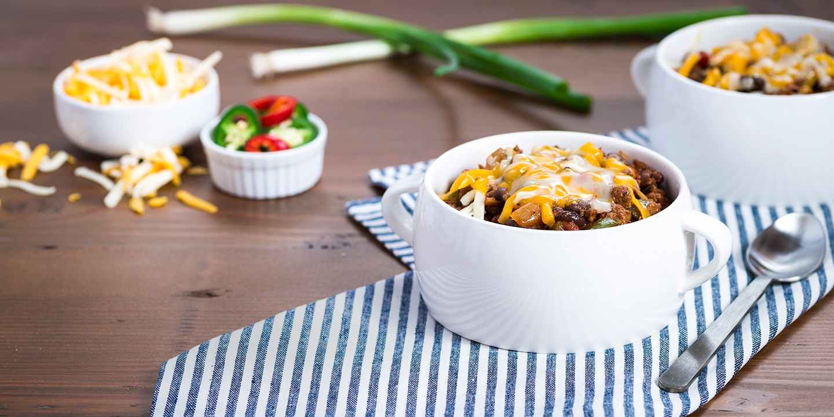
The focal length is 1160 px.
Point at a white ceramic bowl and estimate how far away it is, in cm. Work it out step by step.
Pixel: (552, 262)
Edges: (394, 232), (722, 267)
Apparent span = √((722 − 394)² + (267 − 232)²) = 330 px
Real span ≈ 13.9 cm
Depth = focal length × real span ÷ apparent span = 1160 × 13.9 ÷ 330 = 48.9 cm
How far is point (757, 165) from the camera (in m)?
0.617
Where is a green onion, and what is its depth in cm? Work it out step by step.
Pixel: (488, 36)
Edges: (251, 62), (745, 9)
Apparent span = √((745 − 251)² + (62 − 9)²) = 497 px
Real span ≈ 39.3 cm
Depth = focal length × real span ÷ apparent span = 1160 × 39.3 ÷ 497 = 91.7 cm
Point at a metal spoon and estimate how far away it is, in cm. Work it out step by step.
Pixel: (771, 266)
Edges: (665, 390), (816, 219)
Apparent span = √((816 − 665)² + (390 − 219)²) = 228 px
Real span ≈ 10.8 cm
Depth = focal length × real span ÷ apparent span = 1160 × 10.8 ÷ 228 = 54.9 cm
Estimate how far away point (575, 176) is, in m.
0.508
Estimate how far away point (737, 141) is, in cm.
61.1
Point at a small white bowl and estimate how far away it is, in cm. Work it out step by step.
Pixel: (134, 117)
Edges: (58, 121), (219, 108)
Apparent span = √((219 − 58)² + (121 − 108)²) = 162 px
Real span ≈ 9.6 cm
Depth = focal length × real span ÷ apparent span = 1160 × 9.6 ÷ 162 = 68.7 cm
